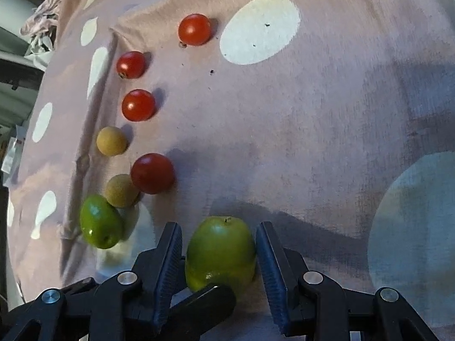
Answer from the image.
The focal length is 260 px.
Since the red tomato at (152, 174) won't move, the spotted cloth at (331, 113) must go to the left in the image to meet it.
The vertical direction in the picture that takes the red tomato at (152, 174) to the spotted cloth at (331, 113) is up.
